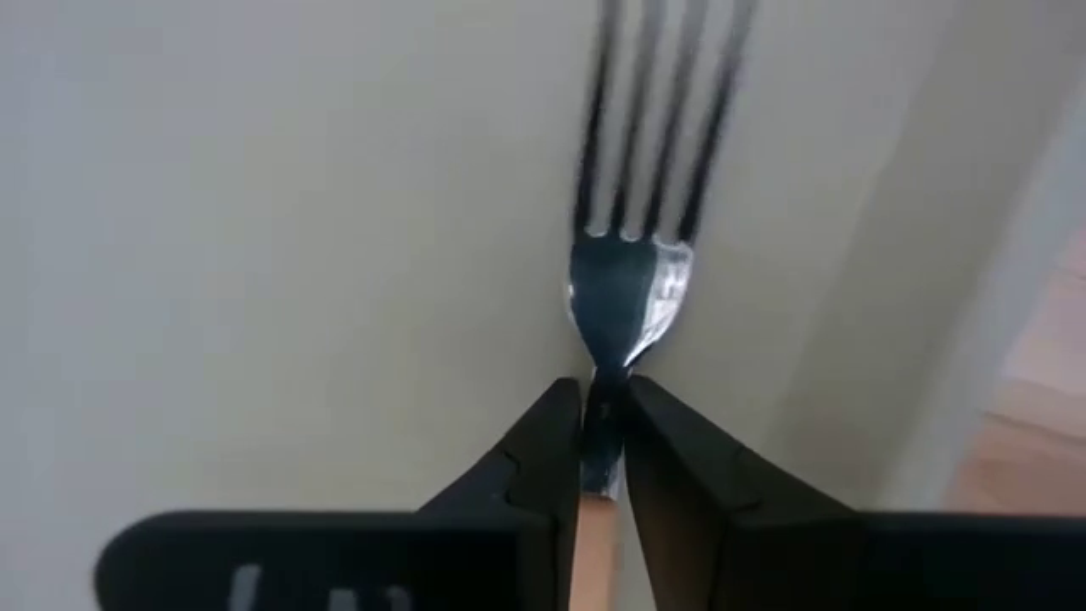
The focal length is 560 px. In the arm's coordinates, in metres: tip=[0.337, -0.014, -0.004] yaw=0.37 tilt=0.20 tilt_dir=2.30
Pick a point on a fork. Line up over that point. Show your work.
Fork: pixel (628, 285)
Going straight down, the gripper lands at: (599, 404)
Offset right in the image ~ 0.005 m
Offset up in the image ~ 0.024 m
Image right, in the arm's axes = (cos(yaw), sin(yaw)) = (cos(0.37), sin(0.37)) = (0.932, 0.362)
Image up, in the arm's axes = (-sin(yaw), cos(yaw)) = (-0.362, 0.932)
Move = offset right * image right + offset up * image up = 0.005 * (0.932, 0.362) + 0.024 * (-0.362, 0.932) = (-0.004, 0.024) m
New position = tip + move = (0.337, -0.014) + (-0.004, 0.024) = (0.333, 0.010) m
Length of the move = sqrt((-0.004)**2 + 0.024**2) = 0.024 m
Already lined up (within 0.02 m)? 0.024 >= 0.02, so no
